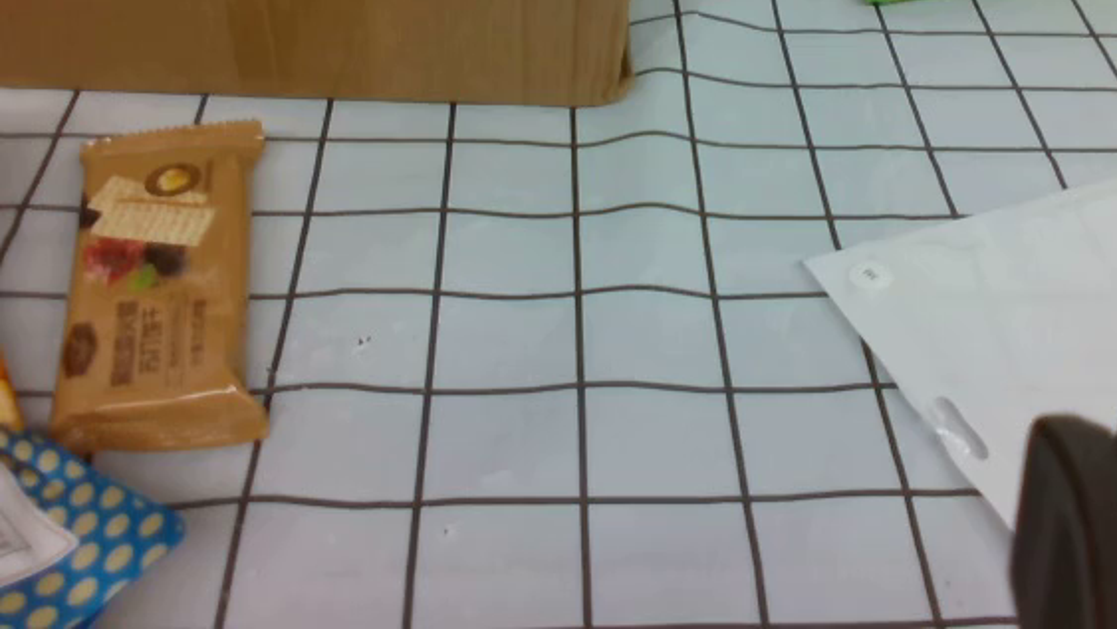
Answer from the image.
Q: If the image were mistakenly rotated a full 360 degrees, which side of centre would the snack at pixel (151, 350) land on, right or left?
[a] left
[b] right
A: [a]
Q: If you stood in front of the camera, facing it, which way, right or left, would you turn your head to look straight at the snack?
[a] right
[b] left
A: [a]
